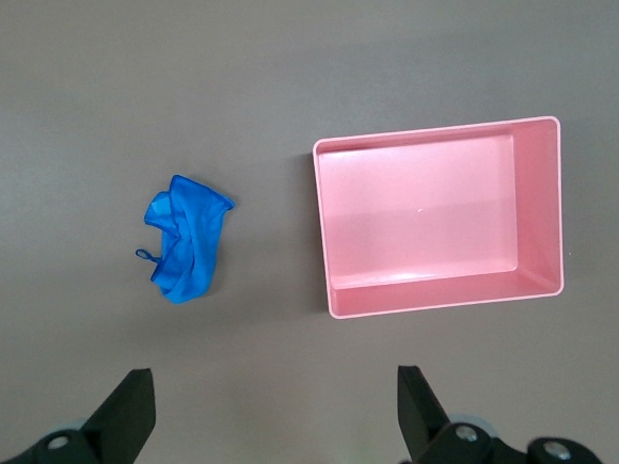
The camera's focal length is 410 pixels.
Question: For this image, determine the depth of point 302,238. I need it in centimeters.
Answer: 65

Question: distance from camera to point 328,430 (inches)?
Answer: 27

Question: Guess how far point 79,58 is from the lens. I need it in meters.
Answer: 0.60

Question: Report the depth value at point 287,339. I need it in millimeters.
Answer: 670

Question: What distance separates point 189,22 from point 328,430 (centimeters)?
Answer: 68

